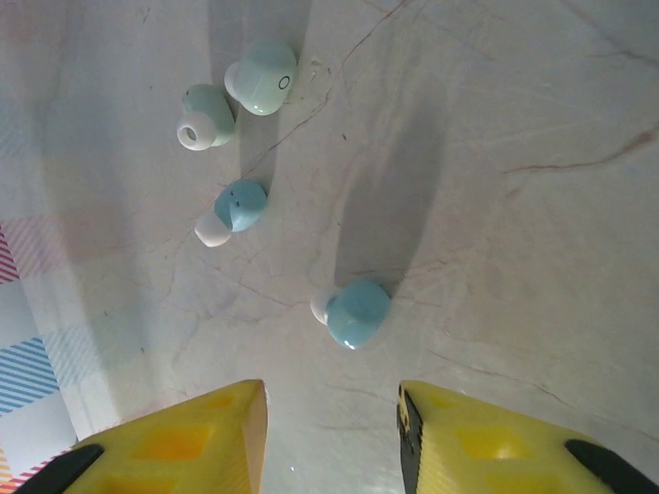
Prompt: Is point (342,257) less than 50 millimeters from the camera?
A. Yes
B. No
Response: B

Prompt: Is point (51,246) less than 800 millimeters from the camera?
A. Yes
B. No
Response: A

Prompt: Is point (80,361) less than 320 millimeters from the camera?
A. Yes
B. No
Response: B

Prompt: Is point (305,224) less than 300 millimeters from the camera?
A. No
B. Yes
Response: B

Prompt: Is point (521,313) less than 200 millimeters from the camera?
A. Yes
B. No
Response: A

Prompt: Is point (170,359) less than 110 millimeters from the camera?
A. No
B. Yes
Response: A

